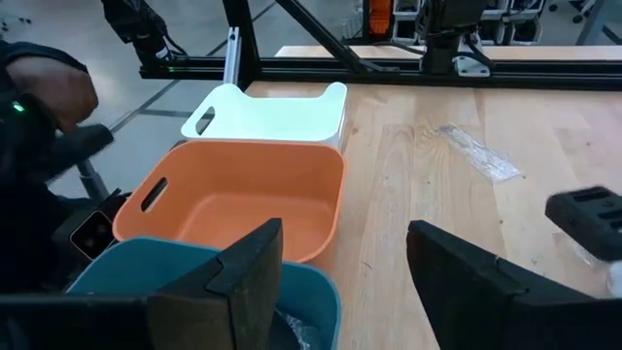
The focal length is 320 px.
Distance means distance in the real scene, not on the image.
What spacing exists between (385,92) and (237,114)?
26.2 cm

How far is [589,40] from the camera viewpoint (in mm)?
2062

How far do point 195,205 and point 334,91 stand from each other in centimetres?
23.7

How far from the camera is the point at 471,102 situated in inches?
19.74

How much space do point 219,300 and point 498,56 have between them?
0.683m

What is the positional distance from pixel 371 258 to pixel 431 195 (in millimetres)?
110

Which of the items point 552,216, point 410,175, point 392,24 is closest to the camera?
point 552,216

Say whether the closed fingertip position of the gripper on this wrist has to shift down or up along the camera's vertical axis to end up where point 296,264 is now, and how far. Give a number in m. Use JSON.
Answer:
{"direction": "down", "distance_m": 0.047}

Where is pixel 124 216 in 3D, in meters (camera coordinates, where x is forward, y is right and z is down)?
(0.305, -0.184, 0.039)

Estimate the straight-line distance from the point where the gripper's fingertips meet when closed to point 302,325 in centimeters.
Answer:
18.2

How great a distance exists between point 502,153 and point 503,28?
1.845 m

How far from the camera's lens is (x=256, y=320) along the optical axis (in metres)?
0.075

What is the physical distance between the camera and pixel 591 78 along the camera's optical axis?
0.483 meters

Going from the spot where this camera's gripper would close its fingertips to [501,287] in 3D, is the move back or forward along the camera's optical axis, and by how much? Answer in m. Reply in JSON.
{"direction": "back", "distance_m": 0.049}

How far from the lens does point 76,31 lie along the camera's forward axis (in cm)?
386.0

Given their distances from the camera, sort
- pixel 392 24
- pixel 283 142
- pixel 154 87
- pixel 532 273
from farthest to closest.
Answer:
pixel 154 87
pixel 392 24
pixel 283 142
pixel 532 273

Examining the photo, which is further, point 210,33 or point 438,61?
point 210,33

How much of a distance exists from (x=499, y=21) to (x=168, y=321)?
7.393 ft

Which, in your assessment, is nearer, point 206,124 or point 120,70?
point 206,124

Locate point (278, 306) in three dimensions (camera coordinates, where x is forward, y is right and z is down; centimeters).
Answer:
(26.4, -2.9, 11.0)

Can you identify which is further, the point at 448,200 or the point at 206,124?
the point at 206,124

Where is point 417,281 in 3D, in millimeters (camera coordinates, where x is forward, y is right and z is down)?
(95, 32, 32)

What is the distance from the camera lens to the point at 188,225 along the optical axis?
0.381m

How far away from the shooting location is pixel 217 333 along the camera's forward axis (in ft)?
0.174

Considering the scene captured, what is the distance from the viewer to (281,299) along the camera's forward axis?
10.15 inches

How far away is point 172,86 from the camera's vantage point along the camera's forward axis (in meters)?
2.726

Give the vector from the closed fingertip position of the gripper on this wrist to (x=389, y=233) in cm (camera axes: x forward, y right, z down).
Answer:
(23.0, 7.3, 4.4)
